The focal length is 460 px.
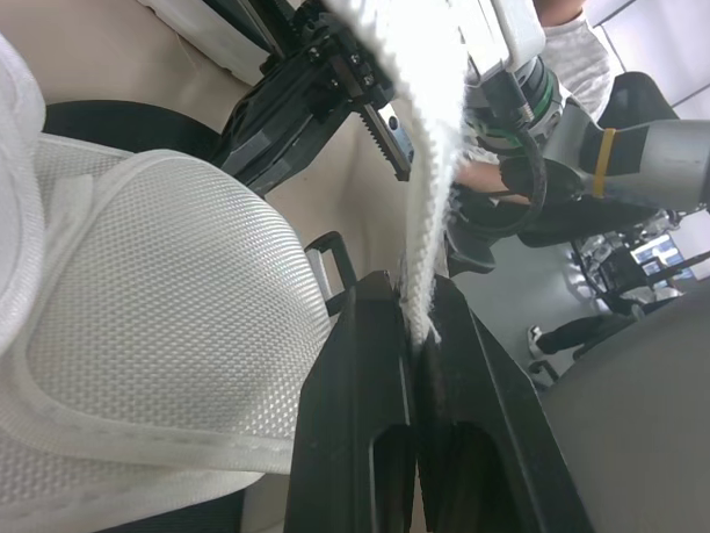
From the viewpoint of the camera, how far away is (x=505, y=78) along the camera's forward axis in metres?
0.17

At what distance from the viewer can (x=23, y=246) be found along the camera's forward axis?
87 millimetres

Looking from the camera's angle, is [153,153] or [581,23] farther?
[581,23]

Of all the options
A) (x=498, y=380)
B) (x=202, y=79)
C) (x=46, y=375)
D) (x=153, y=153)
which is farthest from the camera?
(x=202, y=79)

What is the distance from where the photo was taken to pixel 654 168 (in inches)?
12.69

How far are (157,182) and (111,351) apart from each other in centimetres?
5.3

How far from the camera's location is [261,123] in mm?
171

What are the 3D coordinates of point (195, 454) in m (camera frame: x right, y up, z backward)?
(-0.032, -0.038, -0.092)

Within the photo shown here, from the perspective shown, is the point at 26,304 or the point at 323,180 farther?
the point at 323,180

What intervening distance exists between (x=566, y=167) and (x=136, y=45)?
0.30 metres

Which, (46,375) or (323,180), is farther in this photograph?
(323,180)

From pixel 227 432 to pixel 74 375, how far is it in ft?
0.10

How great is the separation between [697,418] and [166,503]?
0.28 metres

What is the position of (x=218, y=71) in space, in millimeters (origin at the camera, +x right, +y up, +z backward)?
(-75, 109, -252)

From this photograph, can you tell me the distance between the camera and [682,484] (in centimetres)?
23.3

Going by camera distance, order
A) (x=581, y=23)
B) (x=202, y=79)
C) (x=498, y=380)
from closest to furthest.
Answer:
(x=498, y=380)
(x=202, y=79)
(x=581, y=23)

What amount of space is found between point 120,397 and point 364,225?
0.24m

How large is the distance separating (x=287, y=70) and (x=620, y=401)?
0.888 feet

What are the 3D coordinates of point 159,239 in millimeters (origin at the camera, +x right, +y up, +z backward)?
(-49, 7, -115)

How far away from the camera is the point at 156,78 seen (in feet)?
0.71

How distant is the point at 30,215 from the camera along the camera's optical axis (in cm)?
9.0

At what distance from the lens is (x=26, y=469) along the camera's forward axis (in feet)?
0.26

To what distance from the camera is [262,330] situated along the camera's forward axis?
0.12 meters
